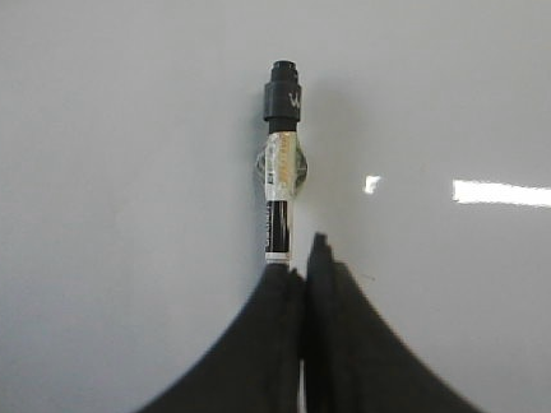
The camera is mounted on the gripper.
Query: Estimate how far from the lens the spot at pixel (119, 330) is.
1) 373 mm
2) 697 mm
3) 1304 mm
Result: 1
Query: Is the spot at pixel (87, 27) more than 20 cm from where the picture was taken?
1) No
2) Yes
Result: 2
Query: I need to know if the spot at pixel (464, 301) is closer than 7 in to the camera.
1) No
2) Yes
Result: 1
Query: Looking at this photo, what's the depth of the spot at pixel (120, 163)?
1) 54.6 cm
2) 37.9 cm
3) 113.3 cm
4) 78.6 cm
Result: 2
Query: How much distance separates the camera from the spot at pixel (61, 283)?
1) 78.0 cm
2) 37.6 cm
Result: 2
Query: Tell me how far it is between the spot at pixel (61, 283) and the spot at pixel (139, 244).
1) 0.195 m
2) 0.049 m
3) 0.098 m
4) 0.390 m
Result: 2
